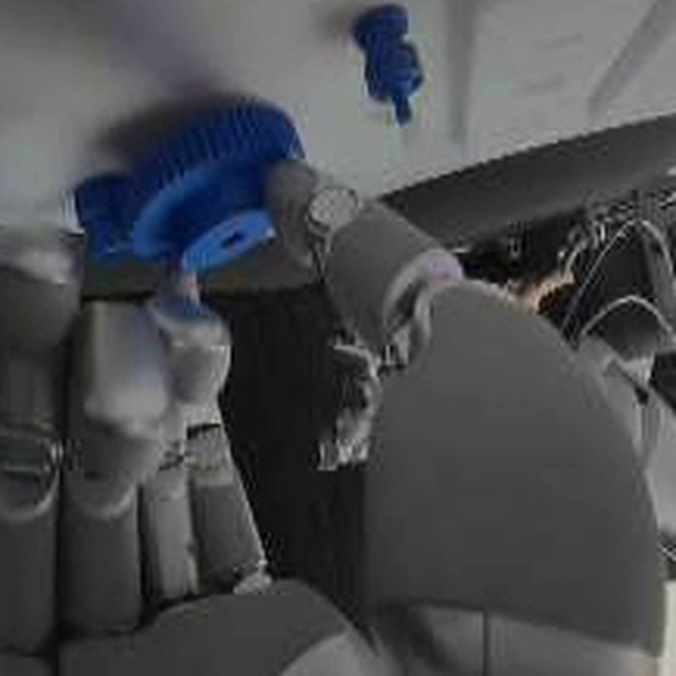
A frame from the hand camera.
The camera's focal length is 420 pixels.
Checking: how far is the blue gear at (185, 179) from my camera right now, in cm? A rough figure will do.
Measured from the camera, the blue gear at (185, 179) is 11 cm away.
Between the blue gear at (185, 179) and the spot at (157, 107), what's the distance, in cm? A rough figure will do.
The segment joining the blue gear at (185, 179) and the spot at (157, 107) has a length of 2 cm.
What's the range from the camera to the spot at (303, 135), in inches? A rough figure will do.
Relative to the camera, the spot at (303, 135) sits at a depth of 6 in.
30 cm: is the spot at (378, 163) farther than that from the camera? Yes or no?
no
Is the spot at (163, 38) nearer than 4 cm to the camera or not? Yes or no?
no
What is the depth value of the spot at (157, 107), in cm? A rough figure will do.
The spot at (157, 107) sits 10 cm from the camera.
